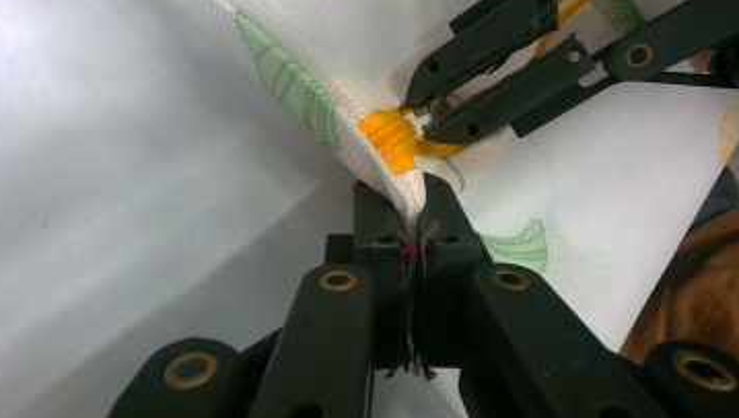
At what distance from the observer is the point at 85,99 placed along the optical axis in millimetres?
113

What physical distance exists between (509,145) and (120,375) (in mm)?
140

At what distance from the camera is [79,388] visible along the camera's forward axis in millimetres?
98

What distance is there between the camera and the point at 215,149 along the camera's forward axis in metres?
0.123

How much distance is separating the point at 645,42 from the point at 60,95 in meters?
0.149

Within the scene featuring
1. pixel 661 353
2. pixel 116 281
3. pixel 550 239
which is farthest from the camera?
pixel 550 239

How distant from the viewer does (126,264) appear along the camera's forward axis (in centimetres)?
10.7

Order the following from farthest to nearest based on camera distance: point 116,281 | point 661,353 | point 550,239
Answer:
point 550,239, point 116,281, point 661,353

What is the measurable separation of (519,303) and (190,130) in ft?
0.321

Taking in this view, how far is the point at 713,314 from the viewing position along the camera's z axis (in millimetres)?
287

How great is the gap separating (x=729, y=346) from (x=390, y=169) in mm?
284

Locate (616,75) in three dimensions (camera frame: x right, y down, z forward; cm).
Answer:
(6.4, -3.5, 11.5)

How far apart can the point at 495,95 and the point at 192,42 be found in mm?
84

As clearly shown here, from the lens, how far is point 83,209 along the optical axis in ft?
0.351

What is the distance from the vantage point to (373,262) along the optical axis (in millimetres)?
78

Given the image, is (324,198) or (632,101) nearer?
(324,198)

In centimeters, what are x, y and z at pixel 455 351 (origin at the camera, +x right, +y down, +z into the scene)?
(1.5, 2.5, 8.1)

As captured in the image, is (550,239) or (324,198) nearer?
(324,198)

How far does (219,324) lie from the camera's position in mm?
112

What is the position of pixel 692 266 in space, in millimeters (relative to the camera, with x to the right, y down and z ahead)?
(237, 42, 334)

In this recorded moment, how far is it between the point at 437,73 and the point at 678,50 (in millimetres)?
60

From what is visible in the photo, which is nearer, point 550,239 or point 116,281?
point 116,281

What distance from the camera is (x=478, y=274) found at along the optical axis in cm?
7.2
